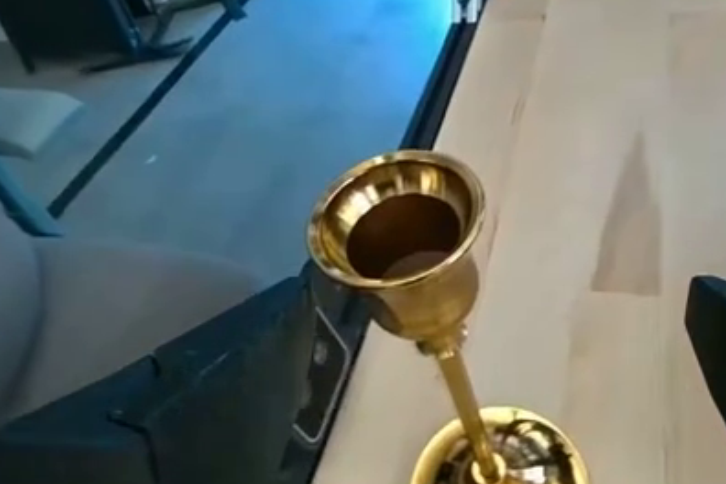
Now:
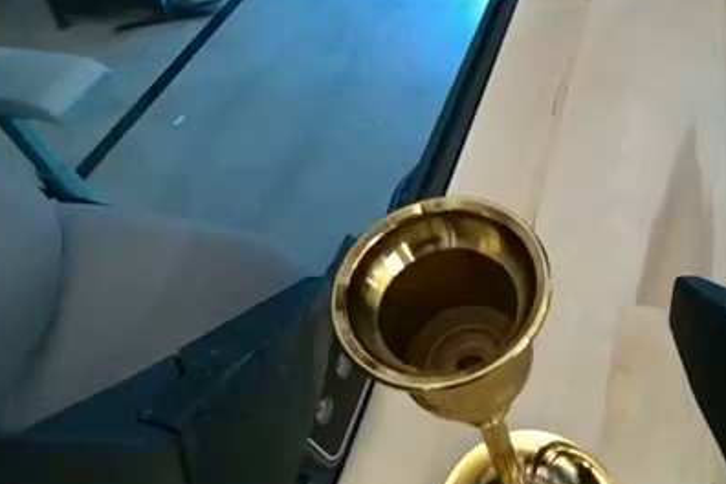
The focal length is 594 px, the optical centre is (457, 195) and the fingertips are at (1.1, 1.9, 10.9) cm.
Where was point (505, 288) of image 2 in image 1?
[452, 230]
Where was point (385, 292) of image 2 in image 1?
[355, 226]
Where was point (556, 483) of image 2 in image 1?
[526, 452]
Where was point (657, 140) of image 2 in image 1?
[608, 145]
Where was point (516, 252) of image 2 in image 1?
[456, 186]
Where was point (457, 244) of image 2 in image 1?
[412, 190]
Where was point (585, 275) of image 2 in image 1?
[546, 267]
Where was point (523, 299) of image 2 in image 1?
[463, 221]
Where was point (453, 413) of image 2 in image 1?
[409, 328]
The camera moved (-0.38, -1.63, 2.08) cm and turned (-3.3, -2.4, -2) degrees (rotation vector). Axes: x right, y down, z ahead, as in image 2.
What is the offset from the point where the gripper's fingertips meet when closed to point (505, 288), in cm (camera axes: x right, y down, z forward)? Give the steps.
Match in image 1: (452, 230)
Lens distortion: small
With the camera's turn undone = (452, 230) rotated by (3.3, 2.4, 2) degrees = (476, 196)
Shift in y = 196 - 288 = -92 px
Pixels from centre = 196 - 195 = 1 px
Depth = (focal length * move down - pixels from centre * move ahead) / shift = (594 * (-1.63) - 1 * 2.08) / (-92) = (-968.22 - 2.08) / (-92) = -970.3 / (-92) = 10.5 cm
Right of the camera = (x - centre x) * depth / focal length = (505 - 457) * 10.5 / 594 = 0.8 cm
Down from the camera = (y - centre y) * depth / focal length = (288 - 195) * 10.5 / 594 = 1.6 cm
Offset = (right, down, depth) - fingertips = (0.8, 1.6, 10.5) - (1.1, 1.9, 10.9) = (-0.3, -0.3, -0.4) cm
Between the fingers? yes
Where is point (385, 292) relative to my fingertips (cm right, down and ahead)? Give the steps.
Match in image 1: (355, 226)
Lens distortion: small
With the camera's turn undone = (355, 226) rotated by (3.3, 2.4, 2) degrees = (380, 189)
Shift in y = 189 - 292 = -103 px
Pixels from centre = 189 - 195 = -6 px
Depth = (focal length * move down - pixels from centre * move ahead) / shift = (594 * (-1.63) - (-6) * 2.08) / (-103) = (-968.22 - (-12.48)) / (-103) = -955.74 / (-103) = 9.3 cm
Right of the camera = (x - centre x) * depth / focal length = (385 - 457) * 9.3 / 594 = -1.1 cm
Down from the camera = (y - centre y) * depth / focal length = (292 - 195) * 9.3 / 594 = 1.5 cm
Offset = (right, down, depth) - fingertips = (-1.1, 1.5, 9.3) - (1.1, 1.9, 10.9) = (-2.2, -0.4, -1.6) cm
Between the fingers? maybe
